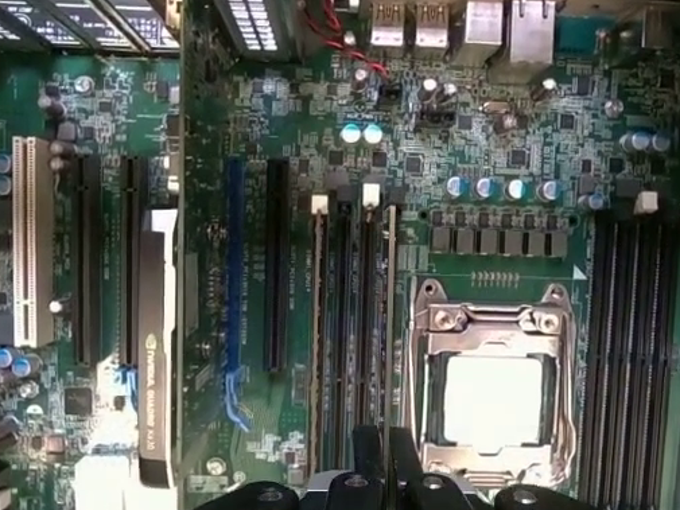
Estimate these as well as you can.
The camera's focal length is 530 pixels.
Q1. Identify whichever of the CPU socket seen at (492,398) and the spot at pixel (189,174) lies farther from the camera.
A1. That's the CPU socket seen at (492,398).

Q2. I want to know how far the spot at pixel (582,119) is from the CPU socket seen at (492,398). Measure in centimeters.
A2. Close to 12.9 cm.

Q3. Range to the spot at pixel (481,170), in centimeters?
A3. Roughly 23.2 cm from the viewpoint.

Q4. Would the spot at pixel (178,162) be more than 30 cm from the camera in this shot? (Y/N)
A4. N

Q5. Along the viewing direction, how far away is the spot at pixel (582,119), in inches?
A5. Approximately 9.2 in.

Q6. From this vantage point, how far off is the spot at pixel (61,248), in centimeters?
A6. It's roughly 22.8 cm from the lens.

